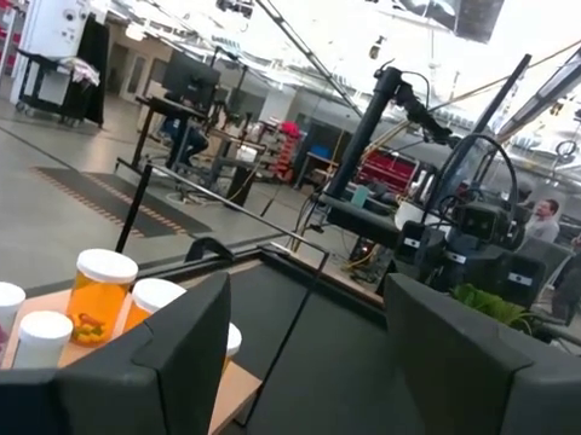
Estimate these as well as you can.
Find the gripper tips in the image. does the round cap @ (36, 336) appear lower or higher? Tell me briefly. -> The round cap @ (36, 336) is lower in the image.
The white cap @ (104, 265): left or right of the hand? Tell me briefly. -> My answer: left.
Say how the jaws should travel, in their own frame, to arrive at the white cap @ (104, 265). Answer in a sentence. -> You'd move 14.7 centimetres to the left, 8.6 centimetres down and 18.7 centimetres forward.
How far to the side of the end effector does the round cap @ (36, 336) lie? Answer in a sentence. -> That's 15.4 centimetres to the left.
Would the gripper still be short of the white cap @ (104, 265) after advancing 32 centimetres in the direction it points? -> no
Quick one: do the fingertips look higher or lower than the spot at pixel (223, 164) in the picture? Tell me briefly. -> The fingertips are lower in the picture.
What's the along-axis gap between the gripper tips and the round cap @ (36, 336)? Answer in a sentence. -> The round cap @ (36, 336) is 10.1 centimetres ahead.
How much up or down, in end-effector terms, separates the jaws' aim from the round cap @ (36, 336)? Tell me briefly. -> Approximately 9.1 centimetres down.
